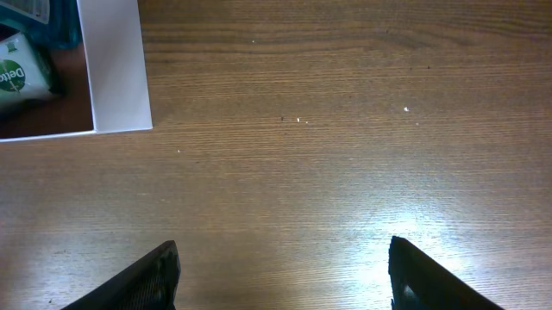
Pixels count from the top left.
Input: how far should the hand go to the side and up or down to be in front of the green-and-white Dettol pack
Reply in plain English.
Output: 8.6 inches left and 1.5 inches up, then it's aligned.
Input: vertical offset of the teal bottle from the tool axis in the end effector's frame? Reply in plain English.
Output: Roughly 3.1 inches up.
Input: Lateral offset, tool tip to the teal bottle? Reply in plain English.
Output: Probably 7.4 inches left.
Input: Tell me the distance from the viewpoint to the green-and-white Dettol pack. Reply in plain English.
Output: Approximately 9.6 inches.
